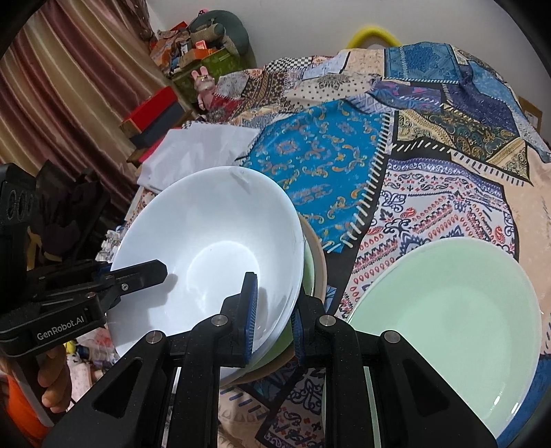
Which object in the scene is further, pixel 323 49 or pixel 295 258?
pixel 323 49

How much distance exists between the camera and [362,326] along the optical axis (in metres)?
0.116

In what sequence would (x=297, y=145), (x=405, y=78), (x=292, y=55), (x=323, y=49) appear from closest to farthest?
(x=297, y=145) < (x=405, y=78) < (x=323, y=49) < (x=292, y=55)

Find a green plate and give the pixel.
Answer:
(454, 316)

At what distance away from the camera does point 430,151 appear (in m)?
0.190

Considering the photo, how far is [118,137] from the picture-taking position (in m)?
1.111

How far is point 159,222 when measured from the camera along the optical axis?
15.8 cm

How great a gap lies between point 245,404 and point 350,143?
1.023 ft

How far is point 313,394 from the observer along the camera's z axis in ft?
0.391

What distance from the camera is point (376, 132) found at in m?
0.249

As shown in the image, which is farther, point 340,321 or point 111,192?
point 111,192

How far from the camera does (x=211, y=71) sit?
109.6 centimetres

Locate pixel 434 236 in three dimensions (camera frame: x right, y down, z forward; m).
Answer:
(0.141, 0.006, 0.142)

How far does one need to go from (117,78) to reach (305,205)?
68.44 inches

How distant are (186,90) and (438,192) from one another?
168.0 centimetres

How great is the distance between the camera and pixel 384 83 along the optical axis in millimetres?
380

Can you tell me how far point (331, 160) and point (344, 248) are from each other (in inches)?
4.73

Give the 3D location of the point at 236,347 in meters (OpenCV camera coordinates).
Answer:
(-0.011, 0.042, 0.066)
